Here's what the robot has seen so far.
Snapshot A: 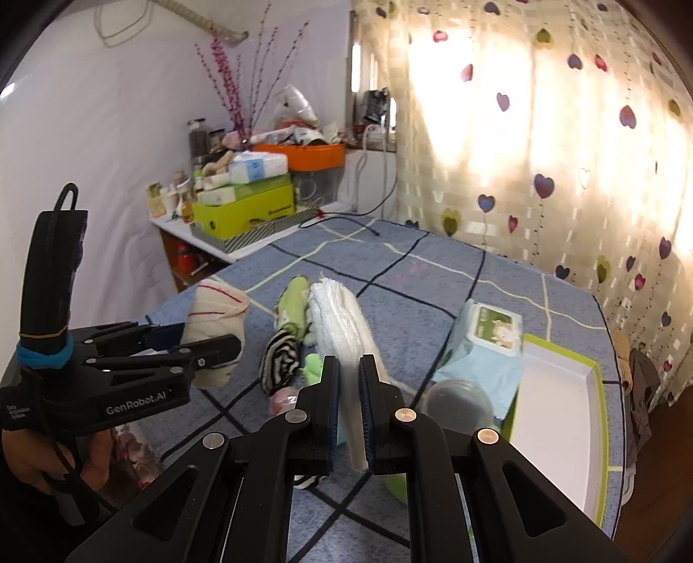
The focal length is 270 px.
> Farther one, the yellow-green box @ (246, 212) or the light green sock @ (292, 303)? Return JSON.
{"value": "yellow-green box"}
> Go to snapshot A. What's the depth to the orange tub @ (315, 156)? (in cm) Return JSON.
{"value_cm": 70.8}
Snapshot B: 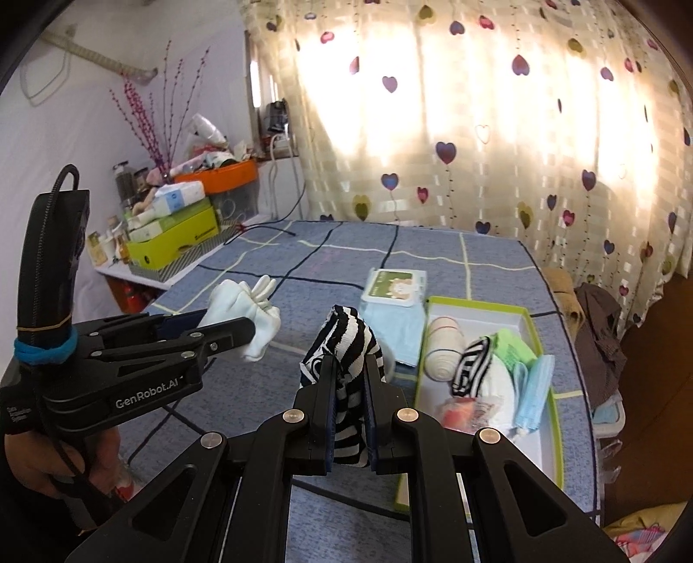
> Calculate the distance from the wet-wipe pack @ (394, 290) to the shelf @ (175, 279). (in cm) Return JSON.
{"value_cm": 54.3}
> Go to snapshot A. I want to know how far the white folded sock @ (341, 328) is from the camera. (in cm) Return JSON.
{"value_cm": 14.0}
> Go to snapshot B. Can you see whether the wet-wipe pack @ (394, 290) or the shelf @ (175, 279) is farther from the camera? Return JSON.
{"value": "shelf"}
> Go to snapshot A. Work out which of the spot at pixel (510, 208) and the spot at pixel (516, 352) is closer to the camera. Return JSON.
{"value": "spot at pixel (516, 352)"}
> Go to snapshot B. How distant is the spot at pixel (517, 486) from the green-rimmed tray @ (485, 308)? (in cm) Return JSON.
{"value_cm": 34.3}
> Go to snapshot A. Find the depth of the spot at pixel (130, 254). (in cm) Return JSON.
{"value_cm": 86.5}
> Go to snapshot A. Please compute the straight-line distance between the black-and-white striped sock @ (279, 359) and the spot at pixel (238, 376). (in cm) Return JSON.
{"value_cm": 6.8}
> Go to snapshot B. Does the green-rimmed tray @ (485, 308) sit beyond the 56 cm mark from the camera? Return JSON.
{"value": false}
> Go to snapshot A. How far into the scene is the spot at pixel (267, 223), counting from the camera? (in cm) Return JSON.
{"value_cm": 66.4}
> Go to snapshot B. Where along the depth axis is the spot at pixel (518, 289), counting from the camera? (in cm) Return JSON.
{"value_cm": 41.1}
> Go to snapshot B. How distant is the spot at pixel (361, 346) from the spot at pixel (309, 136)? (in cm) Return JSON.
{"value_cm": 70.3}
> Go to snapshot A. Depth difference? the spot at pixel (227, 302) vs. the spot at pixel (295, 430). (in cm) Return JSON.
{"value_cm": 10.8}
